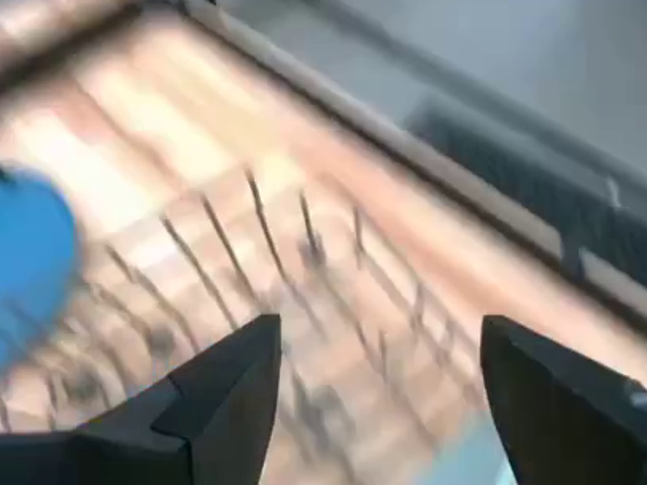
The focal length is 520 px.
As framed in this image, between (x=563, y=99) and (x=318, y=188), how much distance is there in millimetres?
1449

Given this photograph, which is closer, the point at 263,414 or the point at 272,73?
the point at 263,414

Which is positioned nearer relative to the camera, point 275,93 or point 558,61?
point 275,93

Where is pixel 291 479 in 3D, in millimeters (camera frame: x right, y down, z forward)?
(-26, 196, 425)

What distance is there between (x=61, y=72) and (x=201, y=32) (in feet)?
0.647

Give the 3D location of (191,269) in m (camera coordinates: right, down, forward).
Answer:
(-0.136, 0.028, 0.536)

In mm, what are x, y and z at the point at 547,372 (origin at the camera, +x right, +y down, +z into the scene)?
(34, 20, 77)

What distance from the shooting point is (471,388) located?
455 millimetres

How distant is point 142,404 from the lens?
0.215 feet

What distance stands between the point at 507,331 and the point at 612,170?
170.0 centimetres

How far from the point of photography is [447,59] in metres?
1.826

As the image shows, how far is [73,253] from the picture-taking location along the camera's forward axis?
0.545 meters

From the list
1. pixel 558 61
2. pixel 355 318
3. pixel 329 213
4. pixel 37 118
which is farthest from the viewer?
pixel 558 61

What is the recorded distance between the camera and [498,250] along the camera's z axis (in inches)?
20.89

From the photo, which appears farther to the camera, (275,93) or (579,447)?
(275,93)

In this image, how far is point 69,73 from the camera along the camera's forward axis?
27.63 inches

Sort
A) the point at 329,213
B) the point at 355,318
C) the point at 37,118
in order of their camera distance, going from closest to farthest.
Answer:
the point at 355,318 → the point at 329,213 → the point at 37,118

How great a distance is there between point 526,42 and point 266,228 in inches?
66.75

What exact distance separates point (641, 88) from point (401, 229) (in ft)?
5.321

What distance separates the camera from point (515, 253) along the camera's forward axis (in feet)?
1.731

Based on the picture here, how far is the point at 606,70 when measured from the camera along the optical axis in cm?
177.0

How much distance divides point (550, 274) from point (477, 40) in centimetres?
160.5

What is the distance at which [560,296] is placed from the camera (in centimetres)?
50.1
